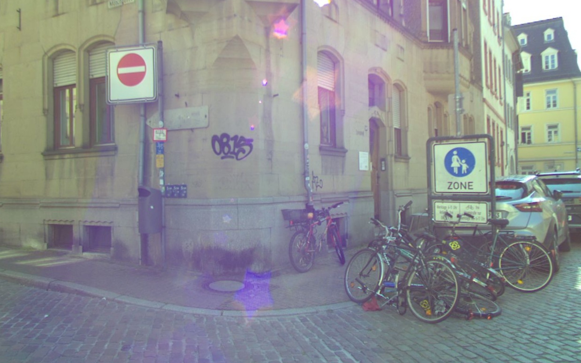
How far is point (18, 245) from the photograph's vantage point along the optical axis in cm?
878

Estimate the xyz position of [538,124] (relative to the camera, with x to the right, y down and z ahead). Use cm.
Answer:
(2087, -472, 4264)

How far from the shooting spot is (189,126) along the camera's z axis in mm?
7178

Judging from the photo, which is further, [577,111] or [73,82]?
[577,111]

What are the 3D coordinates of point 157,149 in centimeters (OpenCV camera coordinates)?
(-209, -49, 717)

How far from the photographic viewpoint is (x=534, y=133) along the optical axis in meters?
42.8

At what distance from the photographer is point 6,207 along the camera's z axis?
350 inches

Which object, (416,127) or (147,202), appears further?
(416,127)

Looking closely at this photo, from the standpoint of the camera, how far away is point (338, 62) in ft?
32.7

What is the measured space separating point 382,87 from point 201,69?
6.38 m

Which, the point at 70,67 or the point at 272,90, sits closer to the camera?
the point at 272,90

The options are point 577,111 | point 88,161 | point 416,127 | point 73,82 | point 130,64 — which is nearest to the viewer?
point 130,64

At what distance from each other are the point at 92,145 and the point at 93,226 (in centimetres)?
147

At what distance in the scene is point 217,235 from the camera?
697cm

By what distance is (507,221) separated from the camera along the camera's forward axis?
686 cm

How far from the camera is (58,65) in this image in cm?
861

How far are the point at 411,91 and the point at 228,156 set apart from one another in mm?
8143

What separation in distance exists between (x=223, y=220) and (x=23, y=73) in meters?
5.34

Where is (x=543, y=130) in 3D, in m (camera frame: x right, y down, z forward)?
(21.20, -4.28, 42.52)

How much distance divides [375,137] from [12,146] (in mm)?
8463

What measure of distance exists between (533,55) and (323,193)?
1624 inches

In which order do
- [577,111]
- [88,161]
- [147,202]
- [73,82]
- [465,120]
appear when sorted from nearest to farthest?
1. [147,202]
2. [88,161]
3. [73,82]
4. [465,120]
5. [577,111]

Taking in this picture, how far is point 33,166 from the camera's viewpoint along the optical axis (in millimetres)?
8631
